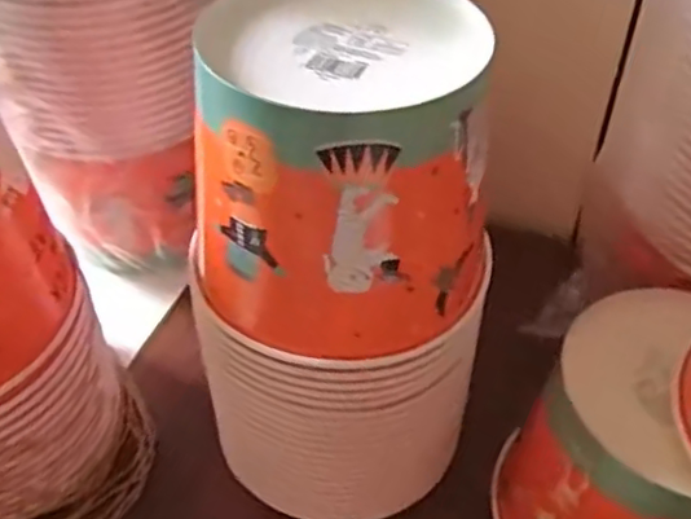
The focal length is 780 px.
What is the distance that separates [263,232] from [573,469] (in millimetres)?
197

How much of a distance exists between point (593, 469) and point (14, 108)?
1.378 ft

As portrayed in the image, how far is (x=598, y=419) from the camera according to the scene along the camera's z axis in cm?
38.2

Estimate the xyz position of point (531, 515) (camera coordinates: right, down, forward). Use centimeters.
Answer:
(10.3, 14.2, 43.8)

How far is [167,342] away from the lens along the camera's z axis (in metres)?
0.605

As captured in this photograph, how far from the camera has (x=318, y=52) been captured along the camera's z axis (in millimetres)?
348

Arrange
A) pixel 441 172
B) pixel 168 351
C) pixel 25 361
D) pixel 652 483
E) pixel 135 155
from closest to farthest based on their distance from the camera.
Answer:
1. pixel 441 172
2. pixel 652 483
3. pixel 25 361
4. pixel 135 155
5. pixel 168 351

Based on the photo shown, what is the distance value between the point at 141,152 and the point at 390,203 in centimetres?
28.1

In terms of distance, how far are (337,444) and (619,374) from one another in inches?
6.98

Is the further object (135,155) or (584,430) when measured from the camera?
(135,155)

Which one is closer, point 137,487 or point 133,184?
point 137,487

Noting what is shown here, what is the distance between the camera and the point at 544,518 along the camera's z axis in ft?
1.398

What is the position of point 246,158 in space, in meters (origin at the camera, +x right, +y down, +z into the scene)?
(-0.041, -0.042, 0.322)

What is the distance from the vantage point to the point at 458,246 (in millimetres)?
362

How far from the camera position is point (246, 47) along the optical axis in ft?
1.134

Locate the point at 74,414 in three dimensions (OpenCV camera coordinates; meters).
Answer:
(-0.165, 0.094, 0.474)

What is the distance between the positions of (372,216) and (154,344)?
0.325m

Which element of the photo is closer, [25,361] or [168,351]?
[25,361]

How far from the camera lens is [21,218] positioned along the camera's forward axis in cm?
39.6

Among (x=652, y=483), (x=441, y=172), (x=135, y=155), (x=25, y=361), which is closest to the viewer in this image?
(x=441, y=172)

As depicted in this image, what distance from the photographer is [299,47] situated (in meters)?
0.350

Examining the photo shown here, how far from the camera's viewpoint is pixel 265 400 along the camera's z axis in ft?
1.528

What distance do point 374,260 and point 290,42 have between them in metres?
0.108
